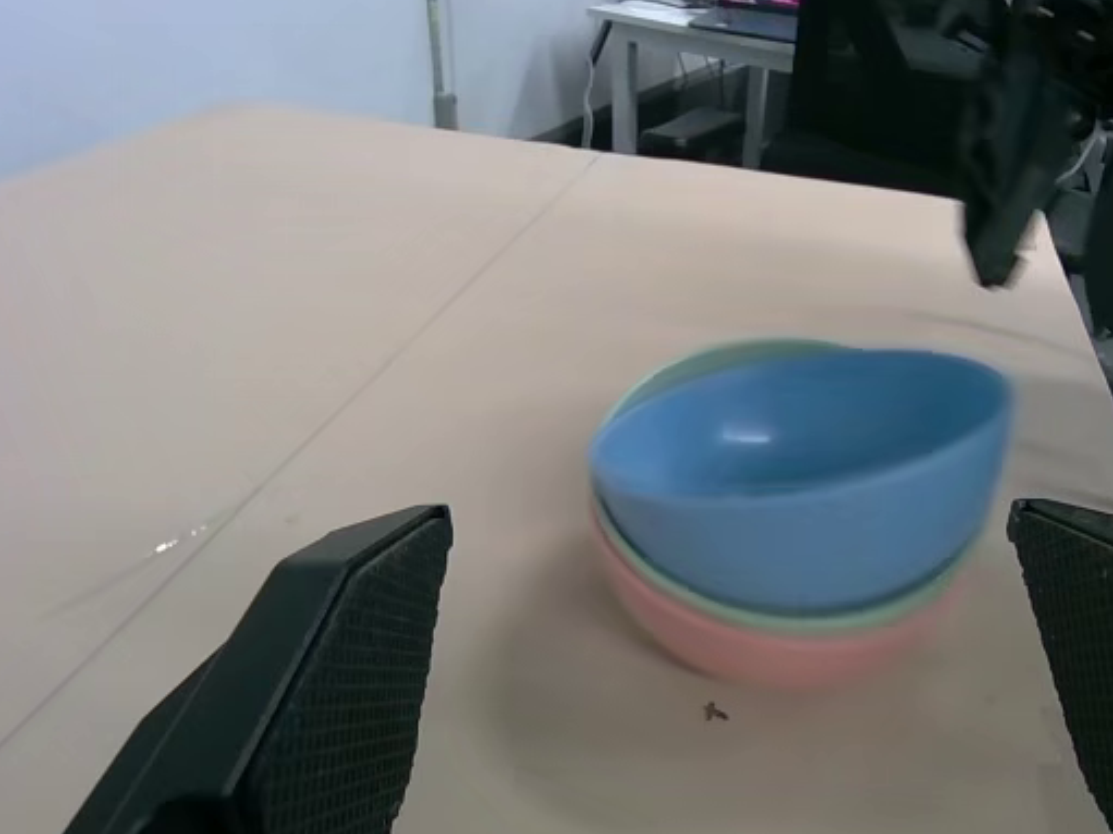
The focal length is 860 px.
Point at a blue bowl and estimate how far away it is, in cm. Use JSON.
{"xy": [743, 447], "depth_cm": 33.2}
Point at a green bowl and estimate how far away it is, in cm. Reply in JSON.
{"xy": [874, 617], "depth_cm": 25.7}
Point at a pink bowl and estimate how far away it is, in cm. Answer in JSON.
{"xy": [811, 654], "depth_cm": 26.3}
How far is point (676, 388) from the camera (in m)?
0.324
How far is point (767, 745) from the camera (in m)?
0.271
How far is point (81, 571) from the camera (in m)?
0.321
